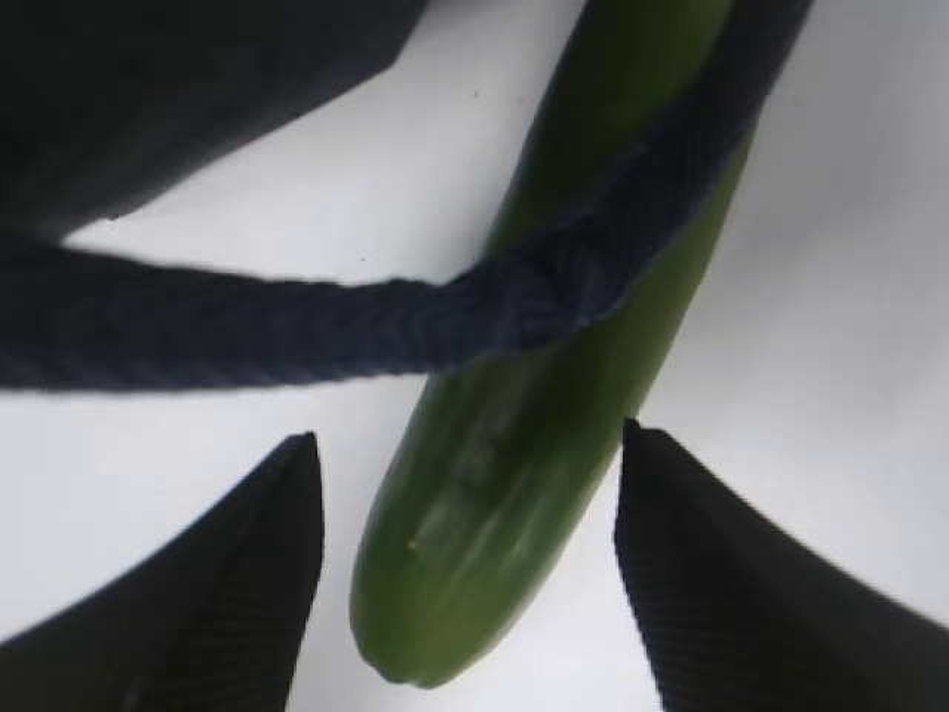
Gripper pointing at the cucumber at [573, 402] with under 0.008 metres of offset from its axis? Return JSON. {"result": false}
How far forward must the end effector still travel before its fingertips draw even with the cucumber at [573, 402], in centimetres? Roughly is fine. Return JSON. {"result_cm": 2}
